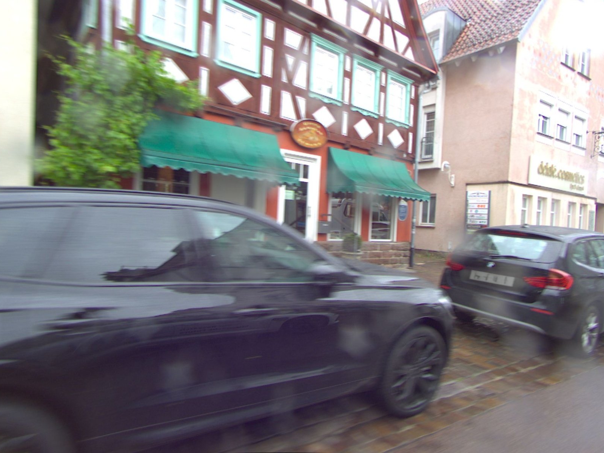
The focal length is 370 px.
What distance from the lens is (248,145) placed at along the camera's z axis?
7.76m

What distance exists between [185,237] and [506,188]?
13.8 meters

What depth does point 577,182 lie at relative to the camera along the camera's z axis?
16.6 meters

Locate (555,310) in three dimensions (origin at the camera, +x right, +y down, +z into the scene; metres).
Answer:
(2.89, 0.93, 4.42)

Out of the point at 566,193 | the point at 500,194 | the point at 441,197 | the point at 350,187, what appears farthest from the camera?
the point at 566,193

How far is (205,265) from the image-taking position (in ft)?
7.14

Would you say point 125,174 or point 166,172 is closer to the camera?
point 125,174

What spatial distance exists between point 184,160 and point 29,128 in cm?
271

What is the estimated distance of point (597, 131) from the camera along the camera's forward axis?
58.8 feet

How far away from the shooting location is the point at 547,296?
4.53 meters

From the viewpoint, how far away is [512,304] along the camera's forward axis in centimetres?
475

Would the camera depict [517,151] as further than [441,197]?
No

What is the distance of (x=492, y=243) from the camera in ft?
16.7

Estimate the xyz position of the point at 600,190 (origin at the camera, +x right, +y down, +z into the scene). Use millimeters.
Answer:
(13894, -1637, 18196)

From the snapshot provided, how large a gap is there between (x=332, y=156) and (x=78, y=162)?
5.73m

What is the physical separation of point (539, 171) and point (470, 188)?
2817 millimetres

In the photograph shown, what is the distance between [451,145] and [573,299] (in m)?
11.3

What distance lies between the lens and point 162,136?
6.43 meters

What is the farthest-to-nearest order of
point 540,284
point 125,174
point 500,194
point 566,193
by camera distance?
point 566,193 → point 500,194 → point 125,174 → point 540,284

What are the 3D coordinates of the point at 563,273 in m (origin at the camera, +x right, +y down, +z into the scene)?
(3.01, 0.53, 4.47)

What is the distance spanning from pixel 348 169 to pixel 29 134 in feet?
22.3

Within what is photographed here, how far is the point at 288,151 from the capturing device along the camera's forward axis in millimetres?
8911

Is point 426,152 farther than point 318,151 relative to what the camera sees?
Yes
